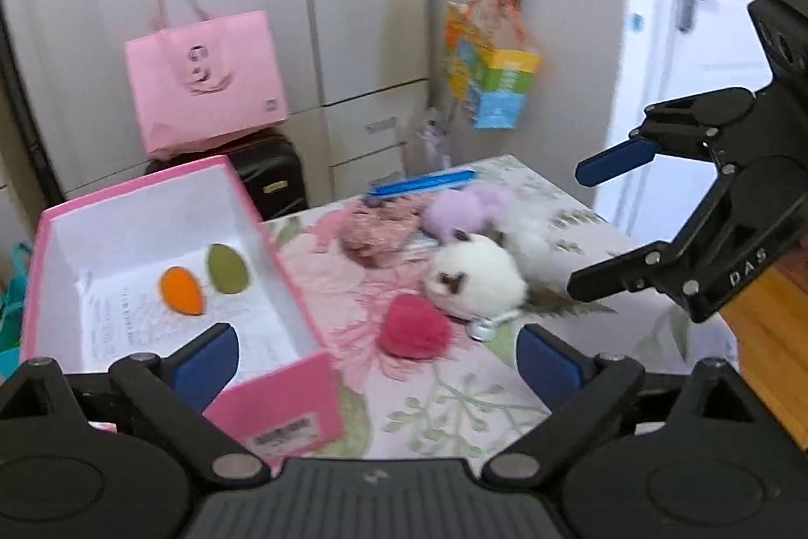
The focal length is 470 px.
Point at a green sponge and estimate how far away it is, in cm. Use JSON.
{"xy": [228, 269], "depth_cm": 44.2}
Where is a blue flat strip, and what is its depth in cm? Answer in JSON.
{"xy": [421, 183], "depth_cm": 49.4}
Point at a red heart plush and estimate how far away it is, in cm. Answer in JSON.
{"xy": [416, 327], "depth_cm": 36.7}
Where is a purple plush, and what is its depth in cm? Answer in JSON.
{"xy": [462, 212], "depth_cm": 46.1}
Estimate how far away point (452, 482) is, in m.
0.06
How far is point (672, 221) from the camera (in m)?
1.06
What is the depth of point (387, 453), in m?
0.31
